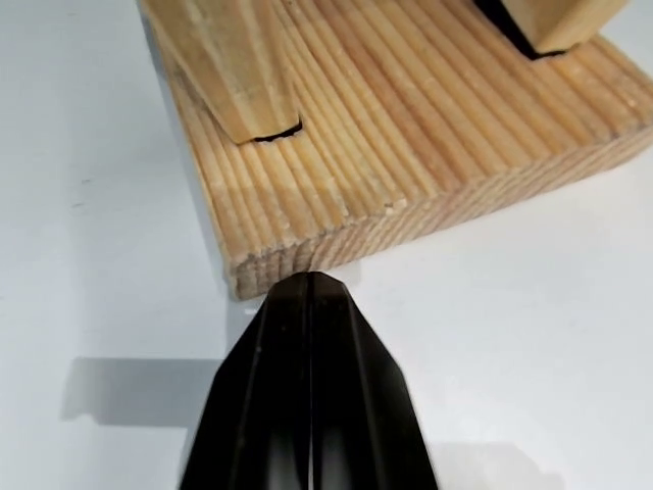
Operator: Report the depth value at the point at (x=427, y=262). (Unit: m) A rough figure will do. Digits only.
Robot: 0.11
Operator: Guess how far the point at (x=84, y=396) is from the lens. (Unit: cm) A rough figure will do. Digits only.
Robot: 9
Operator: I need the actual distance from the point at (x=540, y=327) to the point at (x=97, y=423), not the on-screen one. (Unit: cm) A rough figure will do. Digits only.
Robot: 14
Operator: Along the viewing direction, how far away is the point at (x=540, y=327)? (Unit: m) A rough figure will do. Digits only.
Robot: 0.10
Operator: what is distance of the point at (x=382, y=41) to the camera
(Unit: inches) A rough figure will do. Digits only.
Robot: 5
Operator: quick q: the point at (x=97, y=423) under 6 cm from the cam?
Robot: no
